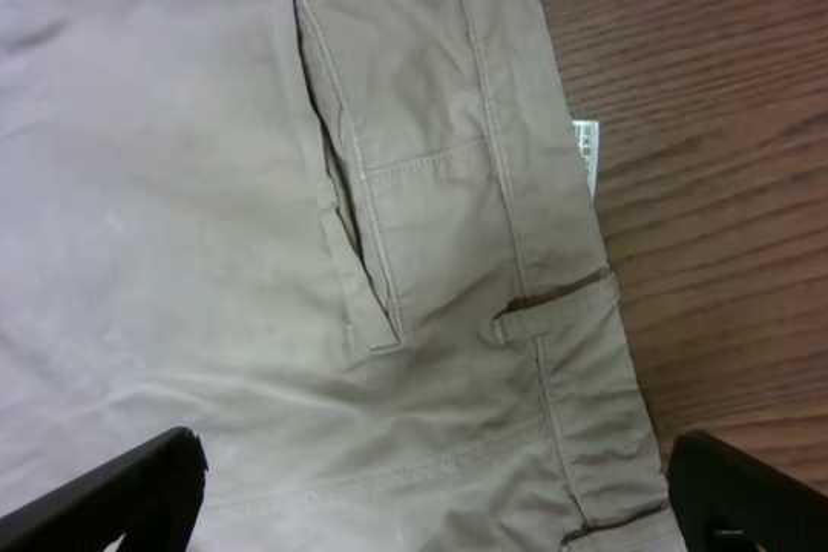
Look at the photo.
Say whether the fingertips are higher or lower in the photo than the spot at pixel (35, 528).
higher
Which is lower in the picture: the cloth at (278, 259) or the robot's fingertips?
the robot's fingertips
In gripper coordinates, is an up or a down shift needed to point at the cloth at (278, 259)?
down
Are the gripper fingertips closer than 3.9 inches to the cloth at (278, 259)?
no
